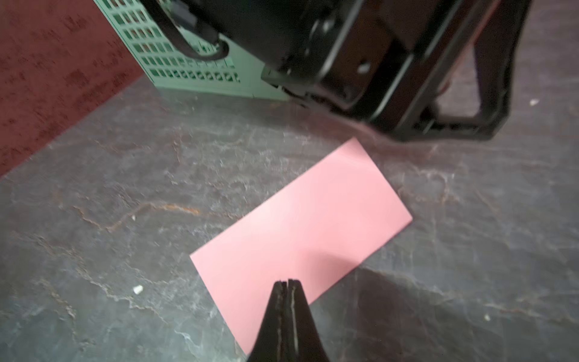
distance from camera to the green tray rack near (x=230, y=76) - 30 cm
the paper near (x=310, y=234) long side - 15 cm
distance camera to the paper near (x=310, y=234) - 14 cm
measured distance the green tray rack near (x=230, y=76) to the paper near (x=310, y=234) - 26 cm
